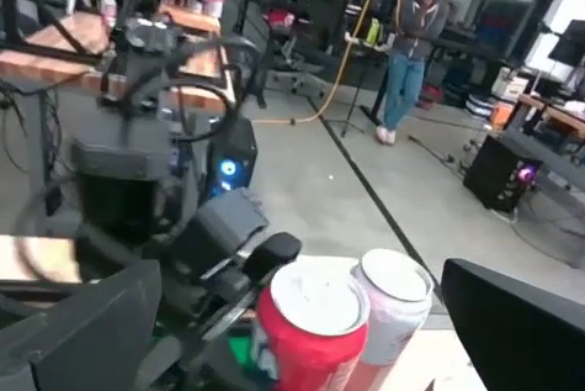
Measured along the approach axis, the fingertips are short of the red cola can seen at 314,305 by nine centimetres.
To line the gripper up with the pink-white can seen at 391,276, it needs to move eight centimetres right.
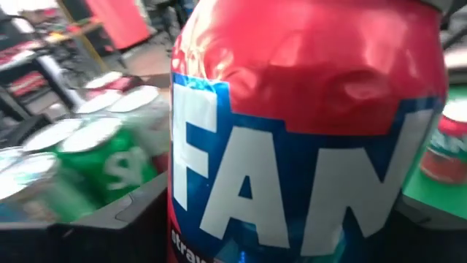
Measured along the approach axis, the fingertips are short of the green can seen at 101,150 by ten centimetres.
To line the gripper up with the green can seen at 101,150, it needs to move thirteen centimetres left.
